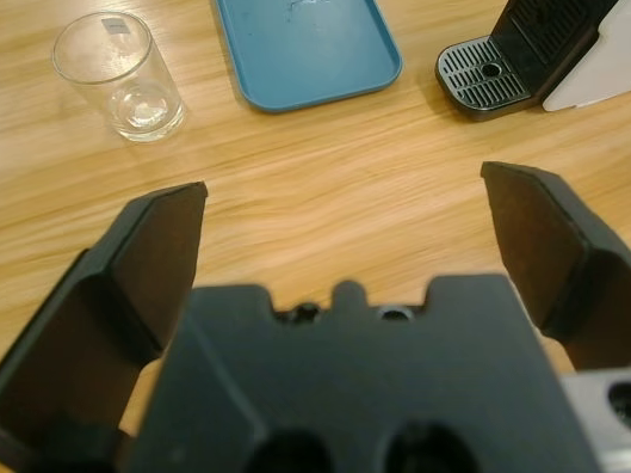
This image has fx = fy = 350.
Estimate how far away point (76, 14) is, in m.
0.374
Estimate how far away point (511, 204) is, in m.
0.102
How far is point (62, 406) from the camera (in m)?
0.062
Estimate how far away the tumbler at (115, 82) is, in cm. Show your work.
Physical size: about 6.8 cm
Opposite edges: (92, 106), (155, 44)
Apparent size = sqrt((155 - 92)^2 + (106 - 44)^2) = 88 px
Distance = focal length * physical size / apparent size = 350 * 6.8 / 88 = 27.0 cm
